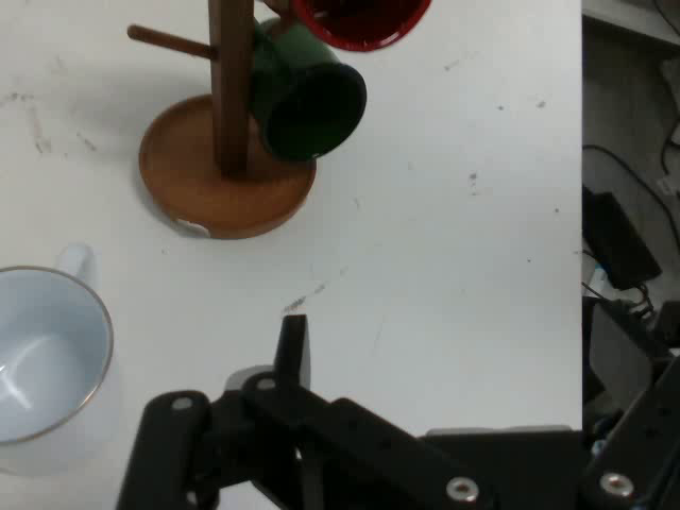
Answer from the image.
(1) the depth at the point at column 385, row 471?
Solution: 0.103 meters.
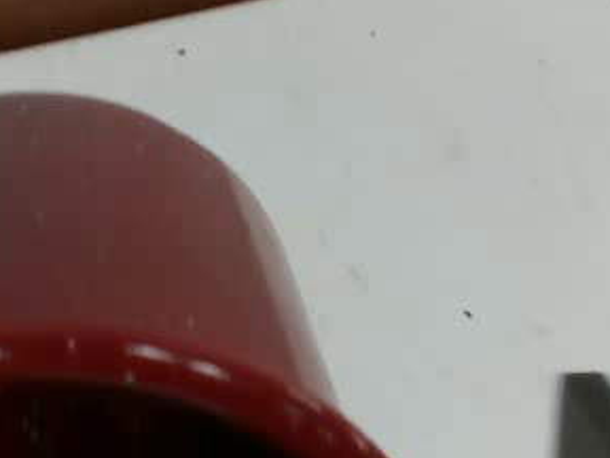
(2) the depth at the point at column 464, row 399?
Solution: 0.448 meters.
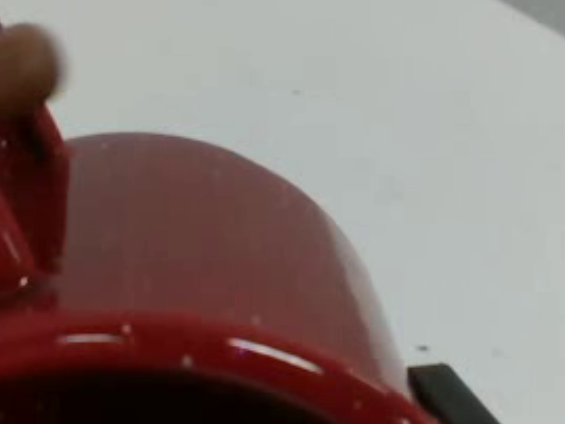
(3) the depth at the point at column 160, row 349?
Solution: 0.117 meters.
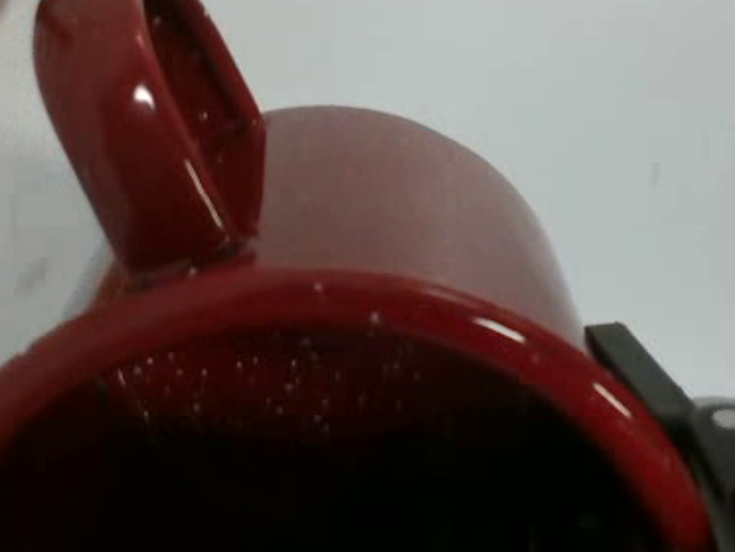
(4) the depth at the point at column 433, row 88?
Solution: 0.361 meters.
